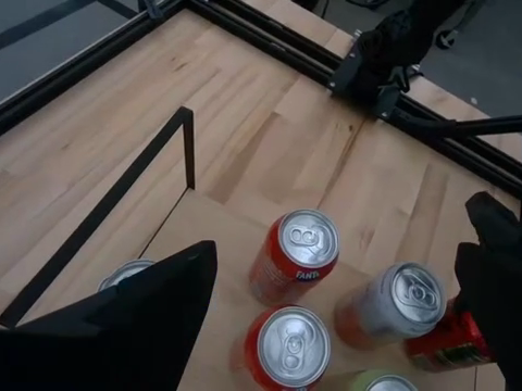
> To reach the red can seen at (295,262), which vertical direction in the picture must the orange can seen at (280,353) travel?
up
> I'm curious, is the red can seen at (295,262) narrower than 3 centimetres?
nope
